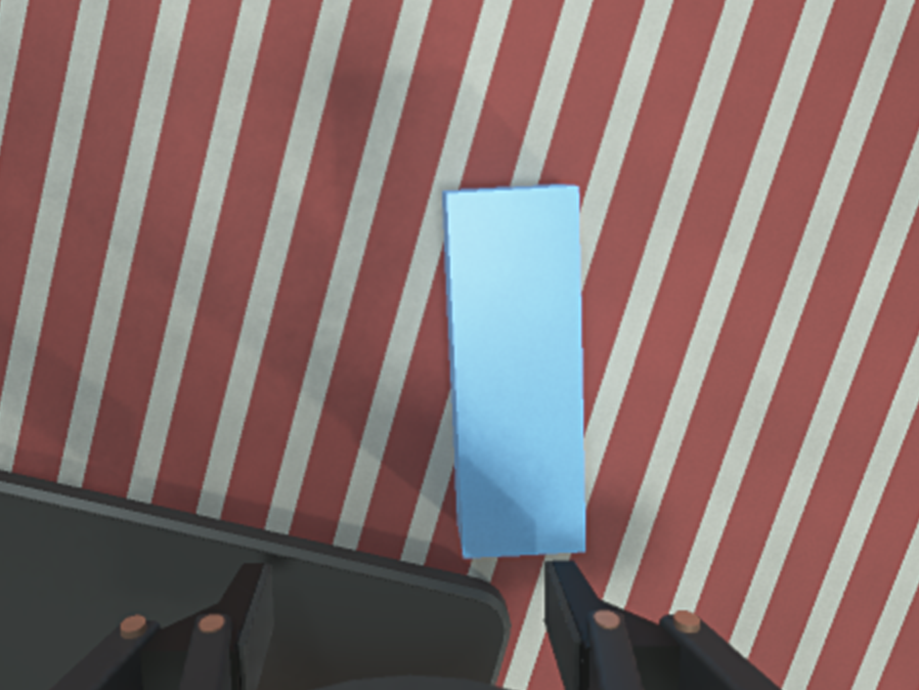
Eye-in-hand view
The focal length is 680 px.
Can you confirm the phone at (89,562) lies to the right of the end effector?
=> no
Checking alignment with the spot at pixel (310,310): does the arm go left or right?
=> left
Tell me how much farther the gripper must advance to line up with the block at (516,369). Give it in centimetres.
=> 0.5
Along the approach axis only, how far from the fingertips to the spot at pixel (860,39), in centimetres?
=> 2.3
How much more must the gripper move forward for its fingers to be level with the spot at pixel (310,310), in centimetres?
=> 2.1
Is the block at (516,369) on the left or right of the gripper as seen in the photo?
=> right
